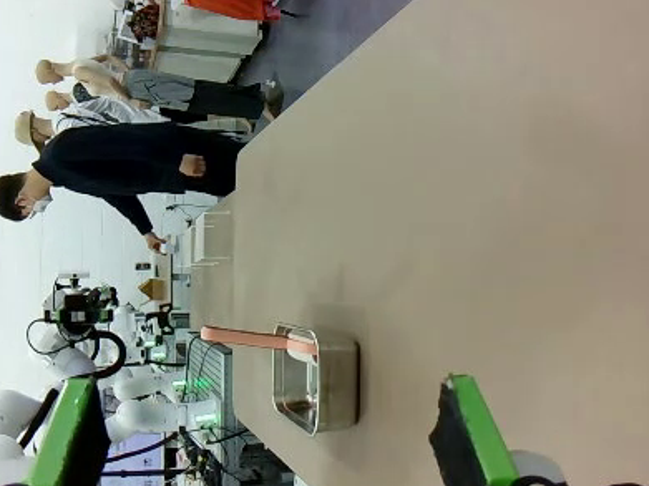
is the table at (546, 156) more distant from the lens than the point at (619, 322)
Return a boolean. true
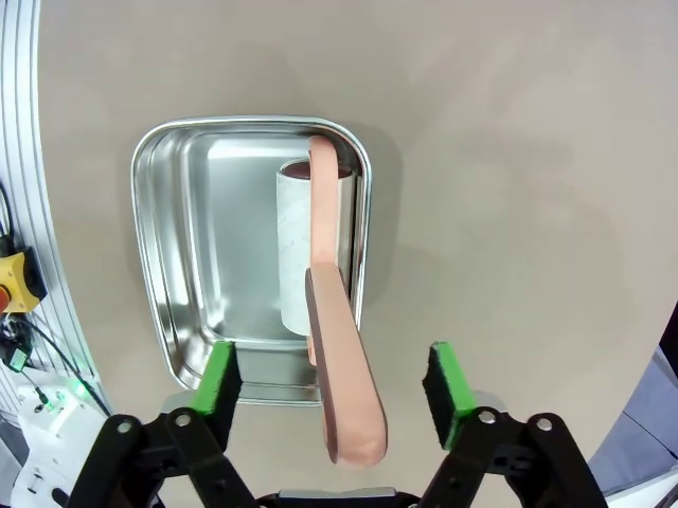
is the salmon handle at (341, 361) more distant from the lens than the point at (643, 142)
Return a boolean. false
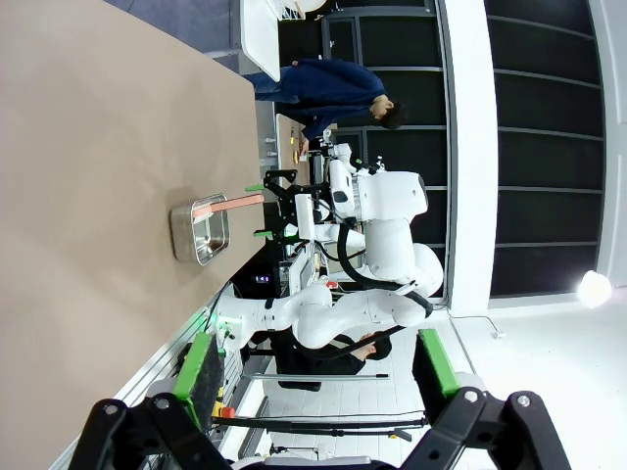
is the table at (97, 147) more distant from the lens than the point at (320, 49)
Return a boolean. false
